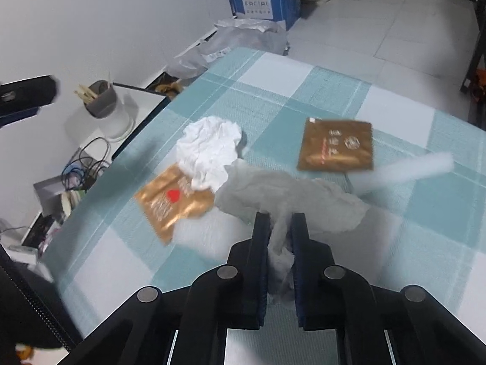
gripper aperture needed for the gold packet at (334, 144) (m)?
I'd say 0.06 m.
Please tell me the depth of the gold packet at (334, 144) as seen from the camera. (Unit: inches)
Somewhere near 8 in.
